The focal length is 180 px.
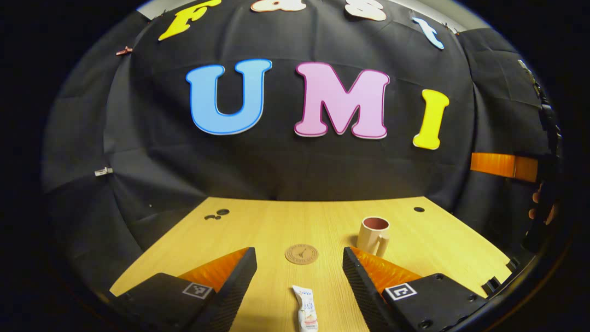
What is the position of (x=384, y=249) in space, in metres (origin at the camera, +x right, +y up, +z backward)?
(0.216, -0.229, -0.342)

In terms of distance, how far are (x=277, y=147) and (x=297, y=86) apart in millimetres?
262

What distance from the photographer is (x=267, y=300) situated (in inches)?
9.83

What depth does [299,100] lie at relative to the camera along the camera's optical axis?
567mm

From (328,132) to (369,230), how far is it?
400 mm

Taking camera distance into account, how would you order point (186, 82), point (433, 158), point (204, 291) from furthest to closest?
1. point (433, 158)
2. point (186, 82)
3. point (204, 291)

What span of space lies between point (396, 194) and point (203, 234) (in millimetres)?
791

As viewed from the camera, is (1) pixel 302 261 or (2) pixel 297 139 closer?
(1) pixel 302 261

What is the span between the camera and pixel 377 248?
1.246ft

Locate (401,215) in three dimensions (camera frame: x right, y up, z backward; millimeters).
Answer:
(416, -217, -567)

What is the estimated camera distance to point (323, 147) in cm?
62.8

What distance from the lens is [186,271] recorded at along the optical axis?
0.965 feet

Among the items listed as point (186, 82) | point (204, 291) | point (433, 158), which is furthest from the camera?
point (433, 158)

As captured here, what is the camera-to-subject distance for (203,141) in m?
0.60

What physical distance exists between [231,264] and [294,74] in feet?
2.03

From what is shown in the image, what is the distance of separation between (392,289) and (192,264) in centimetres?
46.1

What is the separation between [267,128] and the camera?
60.3cm

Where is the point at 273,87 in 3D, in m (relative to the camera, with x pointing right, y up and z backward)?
(-0.077, 0.309, -0.547)

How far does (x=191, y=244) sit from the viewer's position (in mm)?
403

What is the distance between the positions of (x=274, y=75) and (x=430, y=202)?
93.2 cm

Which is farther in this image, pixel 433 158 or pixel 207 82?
pixel 433 158

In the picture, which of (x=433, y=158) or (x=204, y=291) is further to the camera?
(x=433, y=158)

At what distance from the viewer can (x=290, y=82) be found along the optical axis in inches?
21.41
